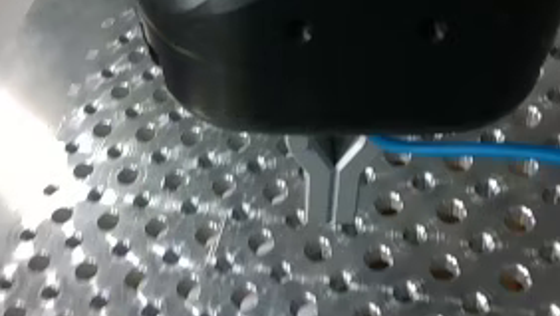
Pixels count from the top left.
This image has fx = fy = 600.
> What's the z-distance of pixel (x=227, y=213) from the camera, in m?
~0.215 meters
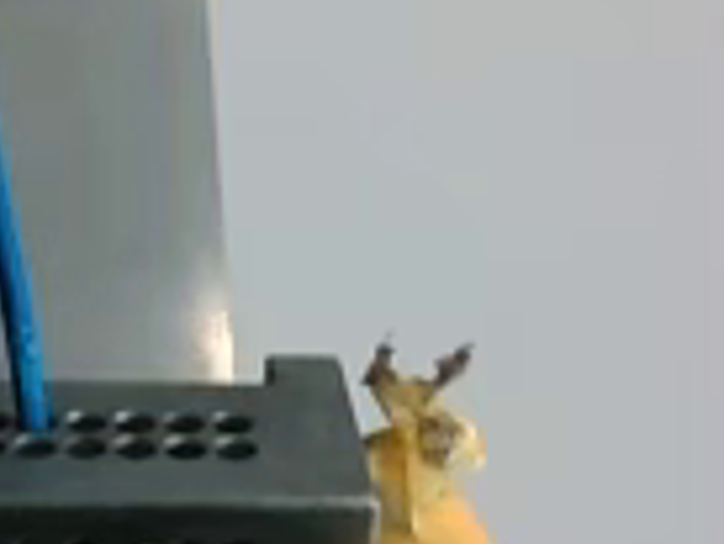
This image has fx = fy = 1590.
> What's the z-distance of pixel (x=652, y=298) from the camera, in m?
~0.355 meters
